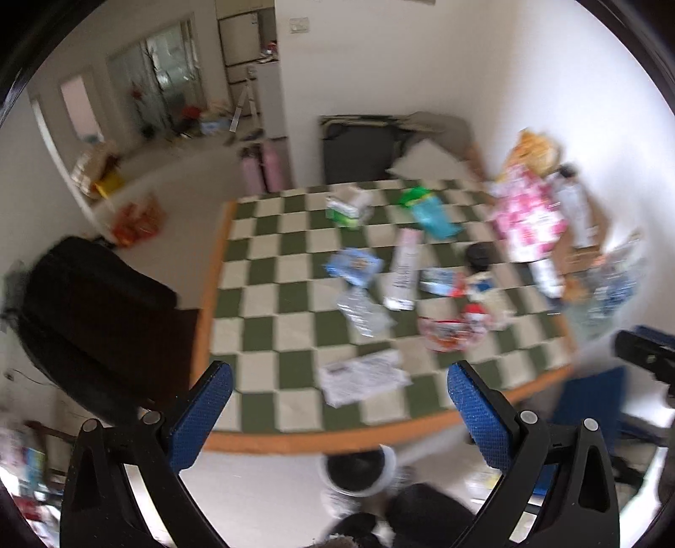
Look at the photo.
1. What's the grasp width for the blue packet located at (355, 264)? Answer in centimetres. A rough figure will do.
11 centimetres
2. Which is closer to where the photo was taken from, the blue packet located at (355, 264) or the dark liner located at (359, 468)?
the blue packet
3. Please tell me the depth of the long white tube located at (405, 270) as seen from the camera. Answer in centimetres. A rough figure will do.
56 centimetres
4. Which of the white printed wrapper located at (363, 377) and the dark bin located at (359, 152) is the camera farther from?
the dark bin
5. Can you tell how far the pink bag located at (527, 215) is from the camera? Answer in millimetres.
517 millimetres
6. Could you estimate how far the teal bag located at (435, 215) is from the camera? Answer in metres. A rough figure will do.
0.64 metres
